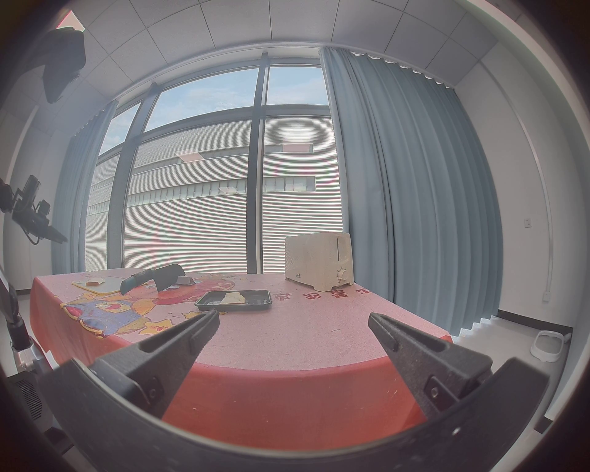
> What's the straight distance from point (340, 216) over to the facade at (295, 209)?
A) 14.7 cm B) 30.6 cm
B
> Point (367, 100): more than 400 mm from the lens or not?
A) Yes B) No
A
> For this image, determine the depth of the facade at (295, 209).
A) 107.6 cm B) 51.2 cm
A
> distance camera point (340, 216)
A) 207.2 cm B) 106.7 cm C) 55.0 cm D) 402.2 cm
B
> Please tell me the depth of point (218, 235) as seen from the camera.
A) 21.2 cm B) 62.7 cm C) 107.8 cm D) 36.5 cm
C
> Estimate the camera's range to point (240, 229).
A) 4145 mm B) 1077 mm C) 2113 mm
B
